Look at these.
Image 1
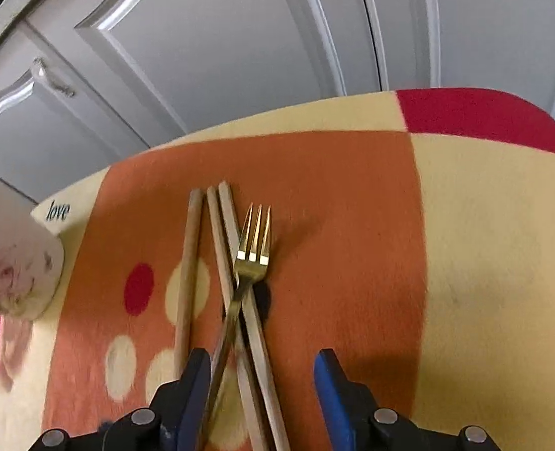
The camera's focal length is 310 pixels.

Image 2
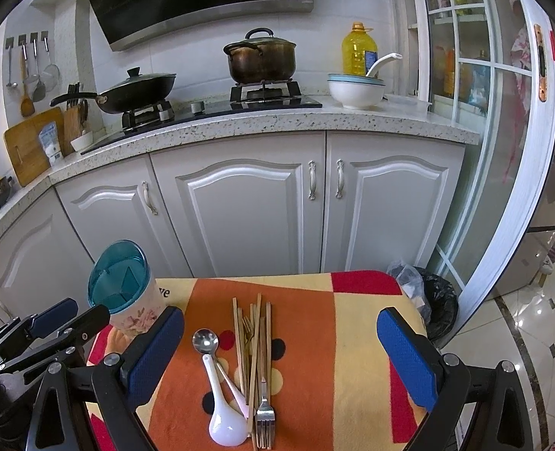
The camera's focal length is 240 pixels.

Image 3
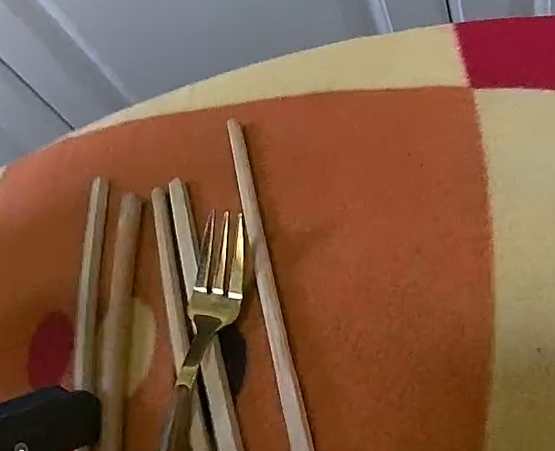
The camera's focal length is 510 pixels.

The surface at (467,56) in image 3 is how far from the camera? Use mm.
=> Roughly 195mm.
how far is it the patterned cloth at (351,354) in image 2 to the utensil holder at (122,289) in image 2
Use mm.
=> 367mm
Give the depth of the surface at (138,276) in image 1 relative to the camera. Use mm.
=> 191mm.
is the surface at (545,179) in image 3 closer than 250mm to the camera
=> Yep
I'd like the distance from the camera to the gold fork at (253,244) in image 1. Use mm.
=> It's roughly 164mm from the lens.
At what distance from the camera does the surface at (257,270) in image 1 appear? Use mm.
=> Roughly 157mm.
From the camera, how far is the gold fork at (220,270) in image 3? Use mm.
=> It's about 171mm away.
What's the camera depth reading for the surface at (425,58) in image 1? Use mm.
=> About 395mm from the camera.
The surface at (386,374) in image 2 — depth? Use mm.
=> Estimated at 260mm.
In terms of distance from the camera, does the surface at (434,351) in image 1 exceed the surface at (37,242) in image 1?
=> Nope
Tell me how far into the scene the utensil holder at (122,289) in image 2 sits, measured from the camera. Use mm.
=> 303mm or so.
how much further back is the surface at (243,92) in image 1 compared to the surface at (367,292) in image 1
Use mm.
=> The gap is 339mm.
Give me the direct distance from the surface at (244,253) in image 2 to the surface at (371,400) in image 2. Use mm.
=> About 568mm apart.
